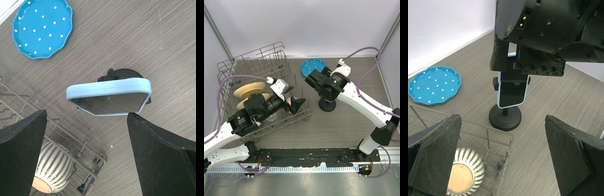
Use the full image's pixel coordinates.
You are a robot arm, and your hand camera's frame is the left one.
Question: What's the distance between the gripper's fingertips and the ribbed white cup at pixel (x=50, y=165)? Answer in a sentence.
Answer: Measured from the fingertips, the ribbed white cup at pixel (x=50, y=165) is 0.199 metres away.

